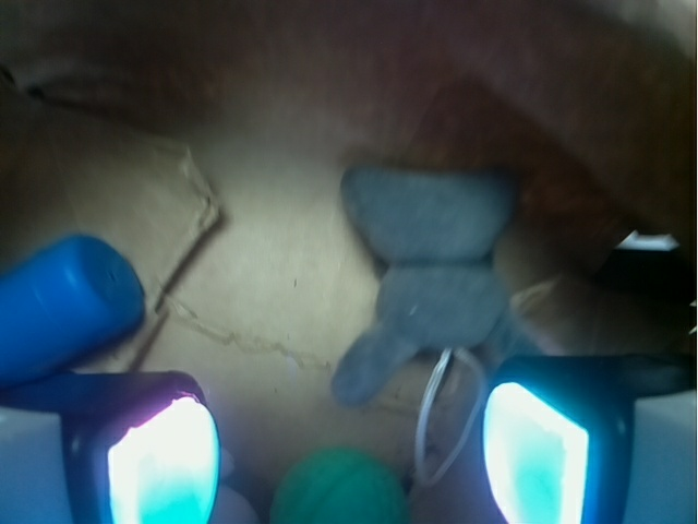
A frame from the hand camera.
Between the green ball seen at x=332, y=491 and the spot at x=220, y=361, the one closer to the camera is the green ball seen at x=332, y=491.
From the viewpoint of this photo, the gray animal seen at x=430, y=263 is 10.0 cm away.
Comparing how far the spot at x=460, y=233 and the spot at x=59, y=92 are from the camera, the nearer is the spot at x=460, y=233.
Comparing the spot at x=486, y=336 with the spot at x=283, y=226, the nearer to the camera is the spot at x=486, y=336.
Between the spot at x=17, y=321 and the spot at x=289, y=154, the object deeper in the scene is the spot at x=289, y=154.
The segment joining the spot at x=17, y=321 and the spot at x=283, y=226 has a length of 9.2 cm.
